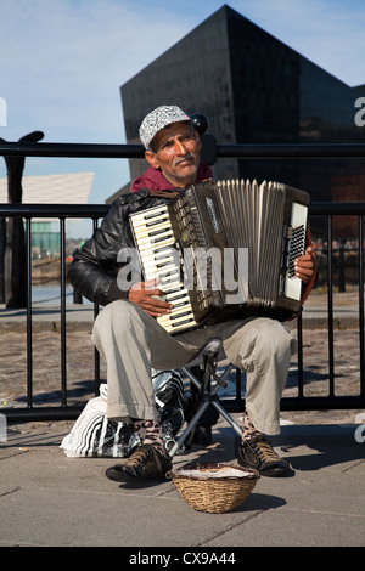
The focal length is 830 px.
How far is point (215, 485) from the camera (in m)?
2.951
